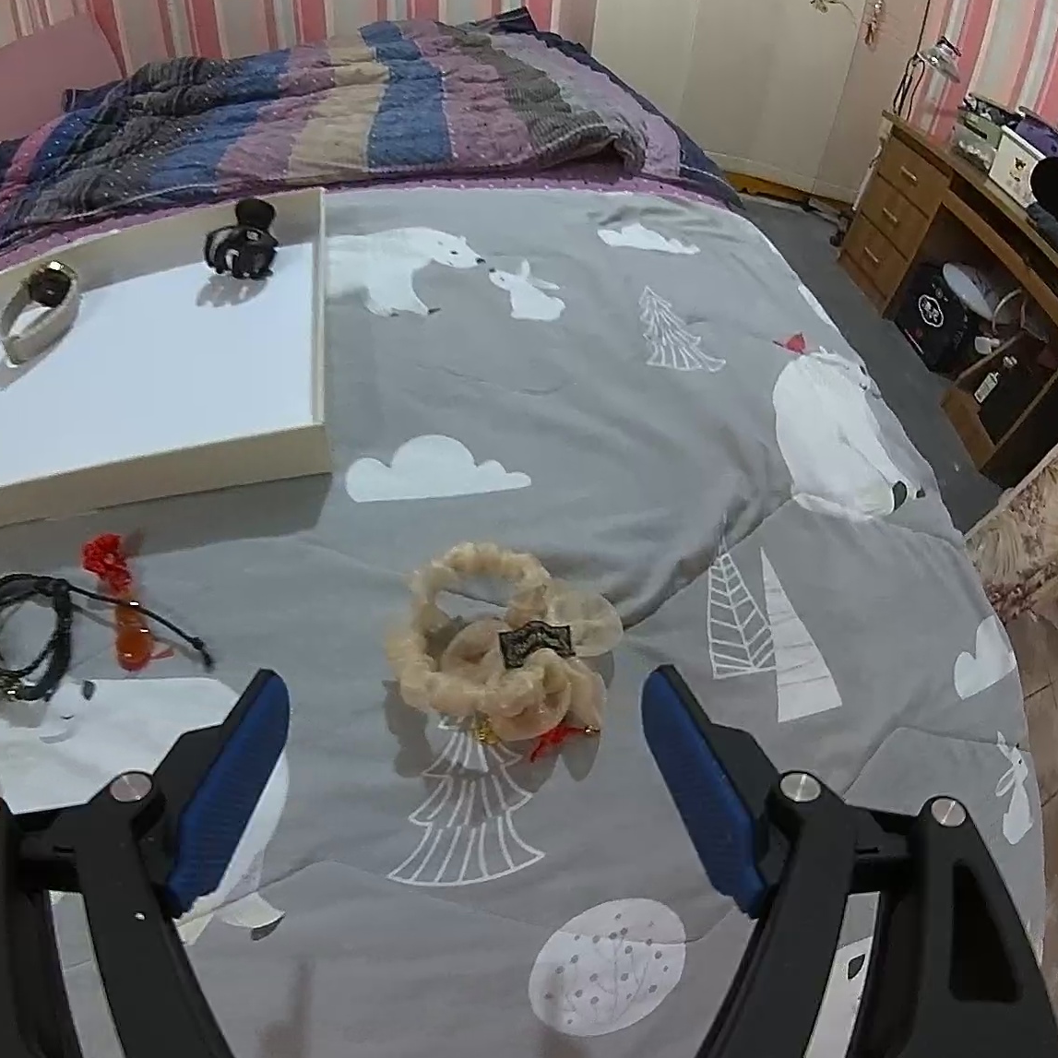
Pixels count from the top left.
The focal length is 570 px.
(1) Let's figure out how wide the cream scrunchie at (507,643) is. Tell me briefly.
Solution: 7.1 cm or so.
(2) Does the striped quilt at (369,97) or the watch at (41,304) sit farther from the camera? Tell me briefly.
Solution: Farther: the striped quilt
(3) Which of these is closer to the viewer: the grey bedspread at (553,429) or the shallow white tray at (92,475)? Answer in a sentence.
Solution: It looks like the shallow white tray is nearer.
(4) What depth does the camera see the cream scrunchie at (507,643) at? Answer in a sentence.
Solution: I'd say 20.0 cm.
